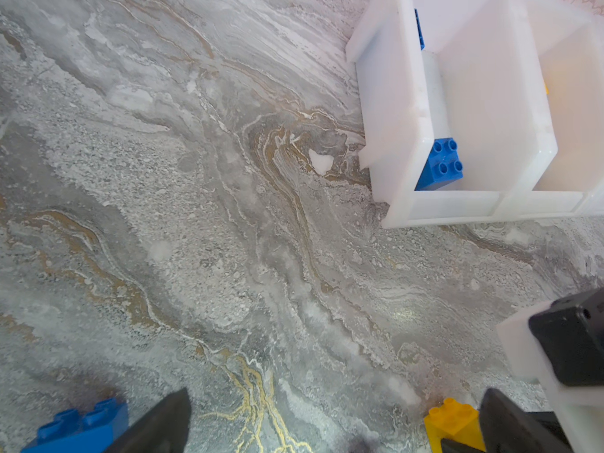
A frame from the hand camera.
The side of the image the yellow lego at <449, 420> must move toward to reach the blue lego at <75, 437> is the left.
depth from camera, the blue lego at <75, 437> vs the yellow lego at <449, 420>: closer
